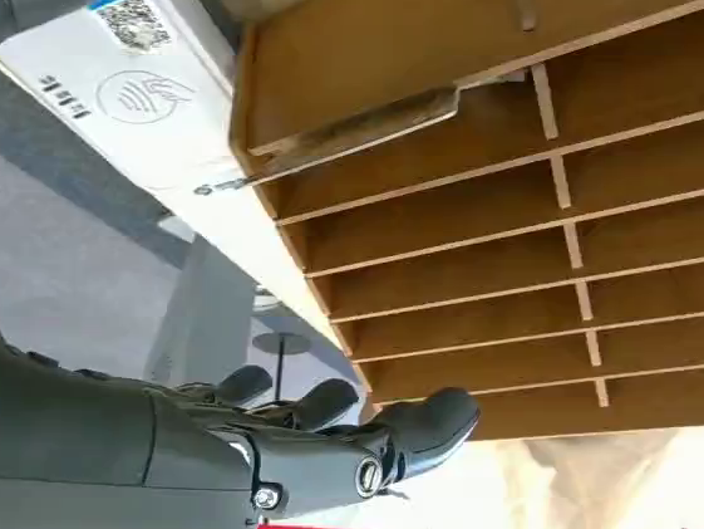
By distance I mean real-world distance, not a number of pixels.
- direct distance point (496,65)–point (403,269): 3.7 in
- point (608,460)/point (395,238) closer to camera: point (395,238)
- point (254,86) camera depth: 7.6 in
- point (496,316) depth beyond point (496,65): 3.0 in
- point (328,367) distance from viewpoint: 118.2 in
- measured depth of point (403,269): 8.7 in
